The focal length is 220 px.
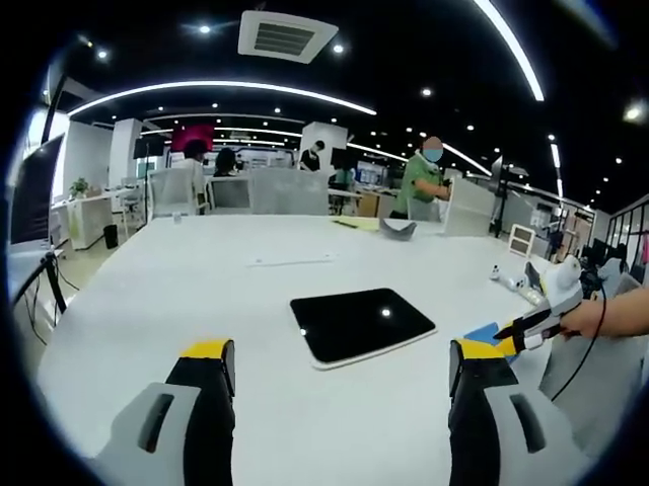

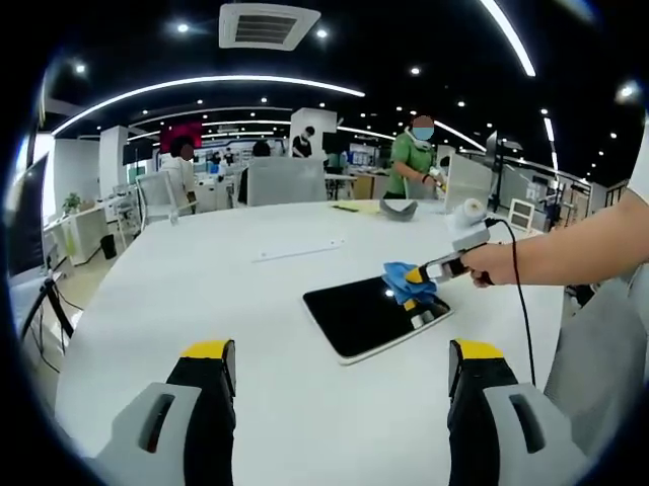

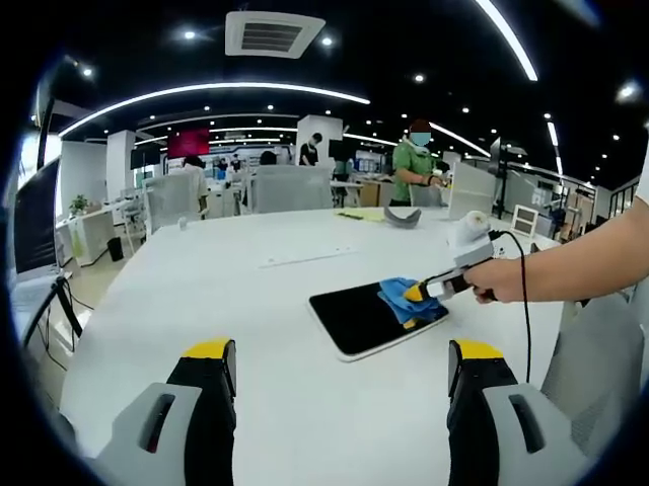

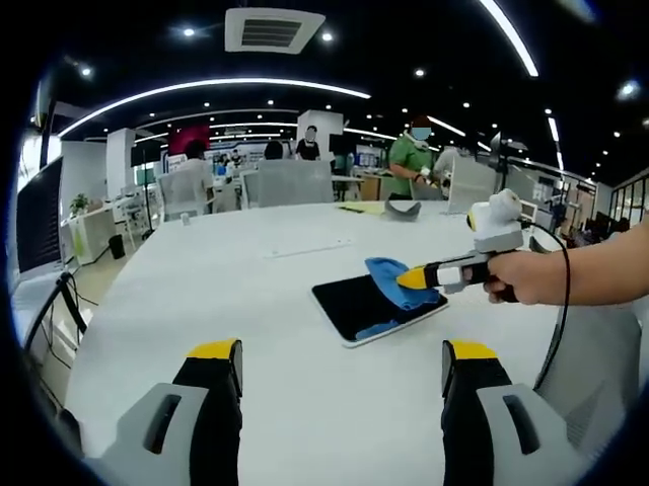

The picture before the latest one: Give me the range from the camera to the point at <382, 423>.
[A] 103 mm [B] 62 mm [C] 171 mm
C
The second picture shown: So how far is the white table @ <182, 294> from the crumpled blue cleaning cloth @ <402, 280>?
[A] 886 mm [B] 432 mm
B
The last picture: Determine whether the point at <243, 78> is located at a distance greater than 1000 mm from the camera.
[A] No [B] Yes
B
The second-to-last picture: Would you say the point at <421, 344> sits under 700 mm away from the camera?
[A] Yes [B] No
A
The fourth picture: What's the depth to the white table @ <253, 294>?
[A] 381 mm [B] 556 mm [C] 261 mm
A
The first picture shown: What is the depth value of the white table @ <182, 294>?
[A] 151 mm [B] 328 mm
B
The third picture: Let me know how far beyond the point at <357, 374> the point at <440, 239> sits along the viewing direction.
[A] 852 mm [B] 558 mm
B
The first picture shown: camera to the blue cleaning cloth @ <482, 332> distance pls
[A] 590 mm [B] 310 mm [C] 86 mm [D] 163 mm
B
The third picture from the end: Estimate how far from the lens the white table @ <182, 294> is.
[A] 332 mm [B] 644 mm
A
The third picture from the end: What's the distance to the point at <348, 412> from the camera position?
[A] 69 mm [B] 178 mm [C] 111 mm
B
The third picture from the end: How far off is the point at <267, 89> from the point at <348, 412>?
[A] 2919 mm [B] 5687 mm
B
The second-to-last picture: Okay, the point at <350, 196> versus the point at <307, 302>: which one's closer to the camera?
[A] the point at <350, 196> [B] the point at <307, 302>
B
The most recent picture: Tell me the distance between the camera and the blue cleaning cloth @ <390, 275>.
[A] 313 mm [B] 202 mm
A
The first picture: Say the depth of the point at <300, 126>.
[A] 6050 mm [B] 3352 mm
A
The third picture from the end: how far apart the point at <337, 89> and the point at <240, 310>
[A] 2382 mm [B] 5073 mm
B
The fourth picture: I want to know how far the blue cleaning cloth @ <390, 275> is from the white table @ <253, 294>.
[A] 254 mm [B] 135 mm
A
